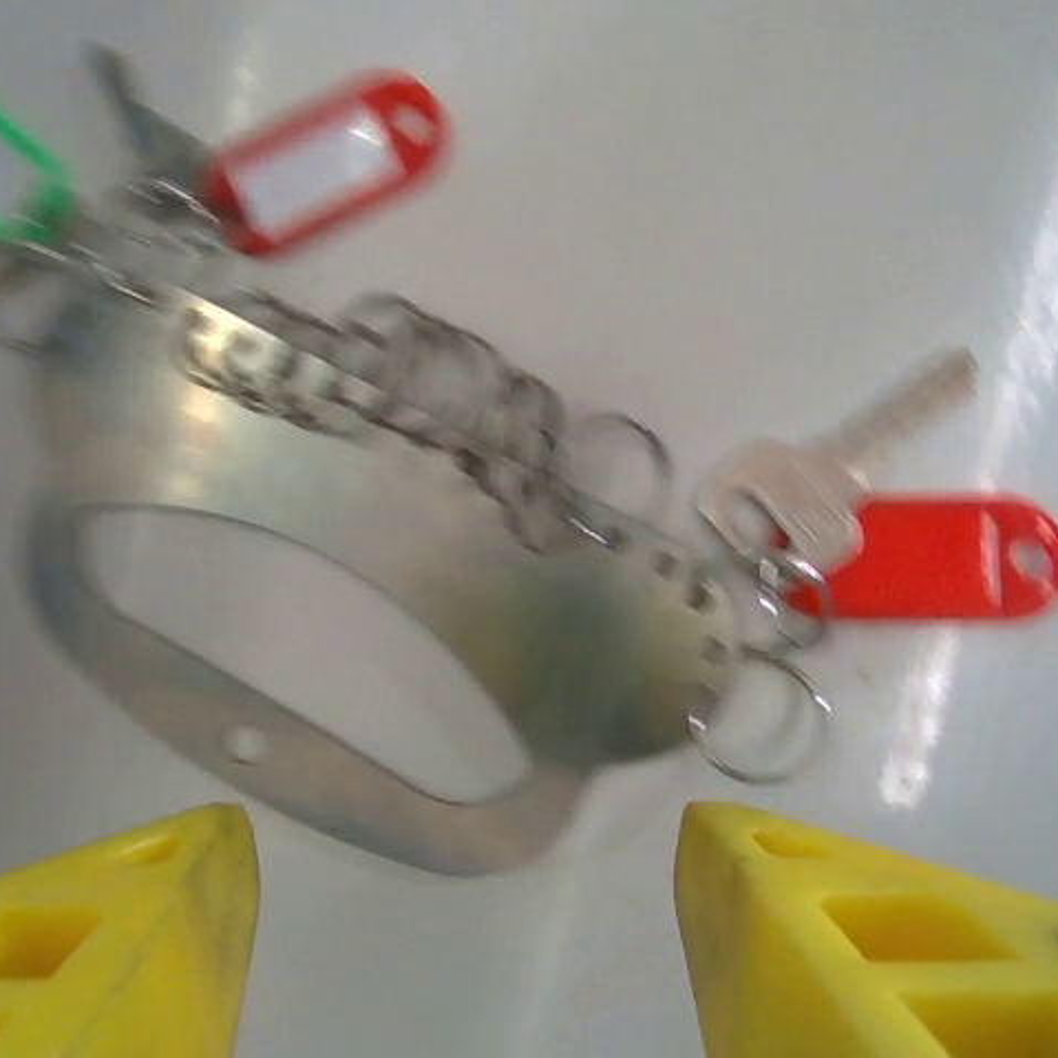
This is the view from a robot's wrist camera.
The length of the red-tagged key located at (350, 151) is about 48 mm.
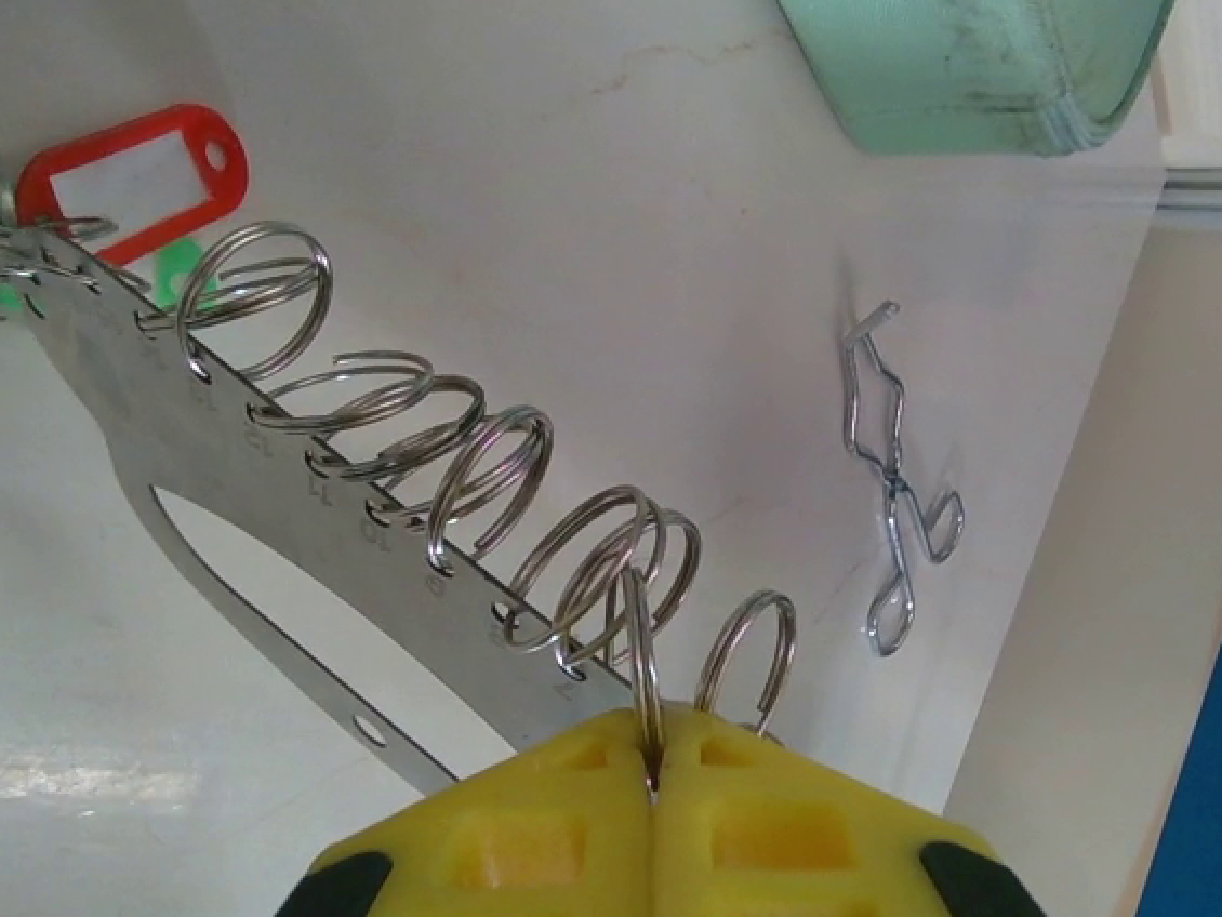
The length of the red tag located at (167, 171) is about 37 mm.
